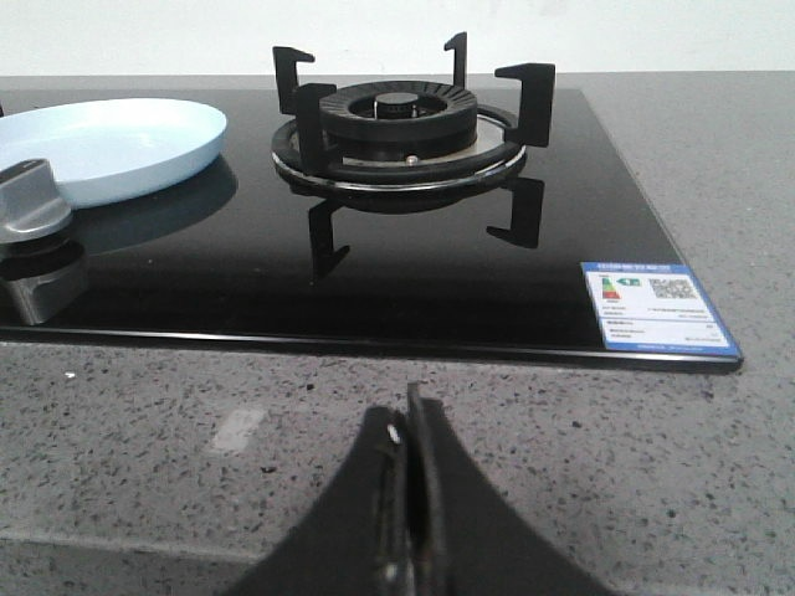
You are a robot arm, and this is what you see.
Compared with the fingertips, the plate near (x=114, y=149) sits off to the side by 20.0 cm left.
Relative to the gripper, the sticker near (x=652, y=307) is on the right.
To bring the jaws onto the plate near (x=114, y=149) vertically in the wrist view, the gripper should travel 0.8 cm up.
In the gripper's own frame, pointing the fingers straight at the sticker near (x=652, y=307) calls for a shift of 10.0 cm right and 2.5 cm down.
